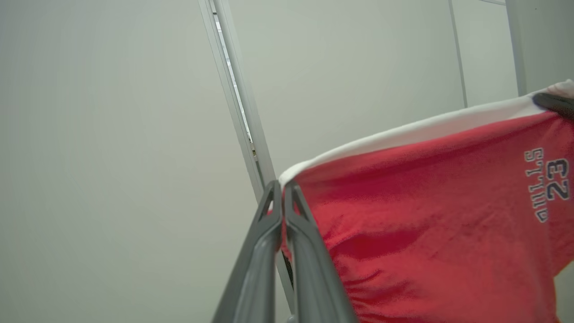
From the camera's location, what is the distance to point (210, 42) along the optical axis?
1.845ft

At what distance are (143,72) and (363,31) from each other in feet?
2.40

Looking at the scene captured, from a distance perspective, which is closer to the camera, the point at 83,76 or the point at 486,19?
the point at 83,76

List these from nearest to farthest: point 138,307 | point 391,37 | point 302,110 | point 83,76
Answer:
point 83,76 < point 138,307 < point 302,110 < point 391,37

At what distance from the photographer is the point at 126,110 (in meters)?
0.49

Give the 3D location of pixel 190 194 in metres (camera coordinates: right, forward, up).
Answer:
(-0.249, 0.564, -0.059)

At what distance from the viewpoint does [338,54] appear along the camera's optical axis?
750 mm

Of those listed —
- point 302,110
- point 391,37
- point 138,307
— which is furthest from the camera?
point 391,37

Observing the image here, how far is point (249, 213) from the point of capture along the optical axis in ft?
2.11

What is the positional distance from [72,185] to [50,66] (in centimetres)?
24.7

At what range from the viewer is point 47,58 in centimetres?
41.5

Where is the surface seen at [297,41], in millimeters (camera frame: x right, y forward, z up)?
(34, 677, 406)

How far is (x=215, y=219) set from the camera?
1.958 feet

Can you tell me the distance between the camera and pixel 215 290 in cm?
60.0

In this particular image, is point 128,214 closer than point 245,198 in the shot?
Yes

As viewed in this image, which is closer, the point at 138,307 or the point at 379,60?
the point at 138,307

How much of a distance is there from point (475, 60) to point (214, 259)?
114.2 centimetres

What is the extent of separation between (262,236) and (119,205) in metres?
0.56

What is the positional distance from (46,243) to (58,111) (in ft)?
0.91

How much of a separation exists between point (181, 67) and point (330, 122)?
471 millimetres

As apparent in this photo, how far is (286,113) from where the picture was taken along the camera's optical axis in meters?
0.68

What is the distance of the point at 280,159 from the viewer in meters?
0.68

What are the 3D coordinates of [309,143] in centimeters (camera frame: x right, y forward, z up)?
(7.4, 71.9, 9.1)
